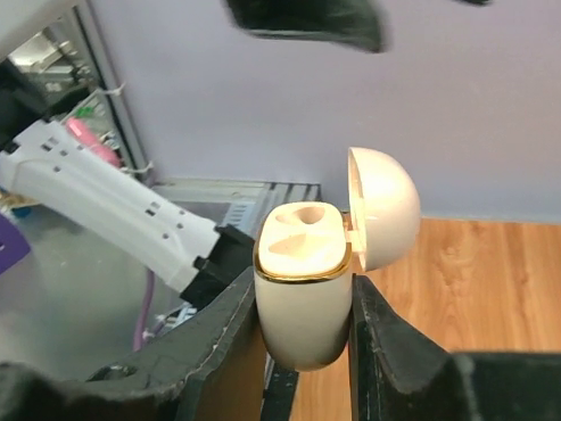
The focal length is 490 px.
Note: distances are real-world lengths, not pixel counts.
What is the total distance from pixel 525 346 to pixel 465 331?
0.065m

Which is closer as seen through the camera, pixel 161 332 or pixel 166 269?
pixel 166 269

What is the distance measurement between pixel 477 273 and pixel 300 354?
0.554 metres

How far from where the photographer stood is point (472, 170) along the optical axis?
703mm

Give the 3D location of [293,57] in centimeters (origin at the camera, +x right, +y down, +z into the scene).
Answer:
(1.9, -20.6, 66.5)

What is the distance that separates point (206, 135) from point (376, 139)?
265mm

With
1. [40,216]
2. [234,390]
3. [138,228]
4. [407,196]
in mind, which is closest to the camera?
[234,390]

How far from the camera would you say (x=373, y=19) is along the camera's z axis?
6.05 inches

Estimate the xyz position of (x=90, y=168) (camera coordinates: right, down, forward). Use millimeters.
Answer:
(-170, -37, 460)

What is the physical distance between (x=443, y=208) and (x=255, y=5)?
2.048ft

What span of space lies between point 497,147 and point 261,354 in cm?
64.7

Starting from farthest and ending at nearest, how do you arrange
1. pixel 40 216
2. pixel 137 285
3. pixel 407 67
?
pixel 40 216 > pixel 137 285 > pixel 407 67

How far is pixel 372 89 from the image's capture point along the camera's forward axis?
667 mm

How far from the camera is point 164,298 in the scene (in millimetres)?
646

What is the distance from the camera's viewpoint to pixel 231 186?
0.816 meters

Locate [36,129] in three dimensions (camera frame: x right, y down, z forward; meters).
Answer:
(-0.211, -0.071, 0.448)

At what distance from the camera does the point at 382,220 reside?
10.6cm

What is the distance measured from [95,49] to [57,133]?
12.09 inches

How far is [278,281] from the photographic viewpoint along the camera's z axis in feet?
0.336

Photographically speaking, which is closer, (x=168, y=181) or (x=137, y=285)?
(x=137, y=285)

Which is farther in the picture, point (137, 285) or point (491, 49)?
point (137, 285)

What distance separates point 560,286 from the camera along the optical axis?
56.9 cm

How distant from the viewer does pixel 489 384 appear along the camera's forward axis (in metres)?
0.032
